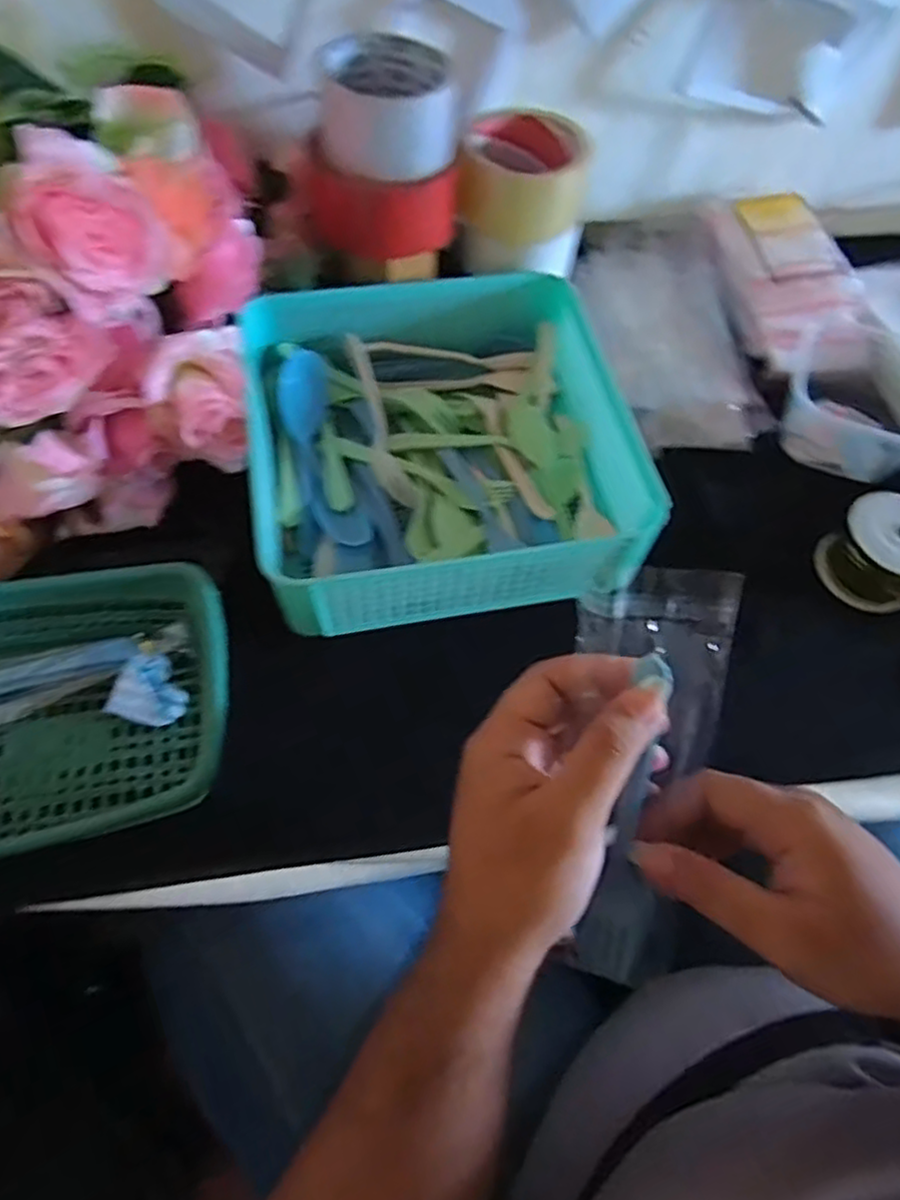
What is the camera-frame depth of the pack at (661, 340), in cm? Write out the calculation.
Opposite edges: (625, 225), (719, 450)
Physical size across the line of sight ≈ 20.9 cm
Size in pixels = √((719 - 625)² + (450 - 225)²) = 244 px
Focal length ≈ 700 px
Distance from the camera = focal length × physical size / size in pixels = 700 × 20.9 / 244 = 60.0 cm
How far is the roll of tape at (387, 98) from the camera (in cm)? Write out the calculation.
Opposite edges: (387, 33), (387, 183)
Physical size across the line of sight ≈ 10.2 cm
Size in pixels = 183 - 33 = 150 px
Distance from the camera = focal length × physical size / size in pixels = 700 × 10.2 / 150 = 47.6 cm
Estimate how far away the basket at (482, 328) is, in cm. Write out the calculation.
Opposite edges: (250, 498), (671, 501)
Physical size across the line of sight ≈ 29.6 cm
Size in pixels = √((671 - 250)² + (501 - 498)²) = 421 px
Distance from the camera = focal length × physical size / size in pixels = 700 × 29.6 / 421 = 49.2 cm
